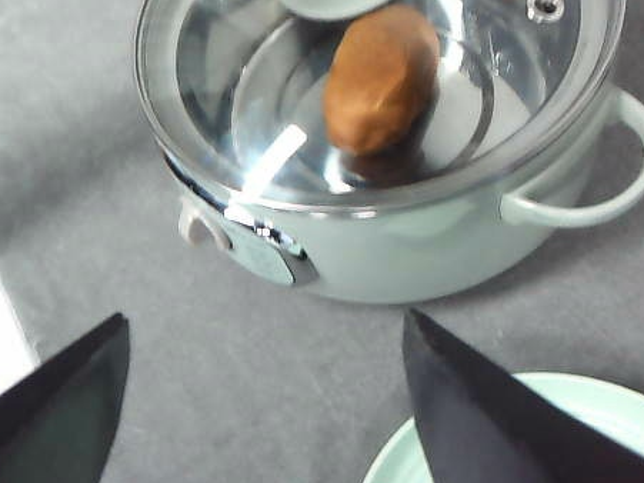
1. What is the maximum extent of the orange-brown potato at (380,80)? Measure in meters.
About 0.092 m
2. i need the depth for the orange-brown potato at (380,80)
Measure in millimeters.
About 343 mm
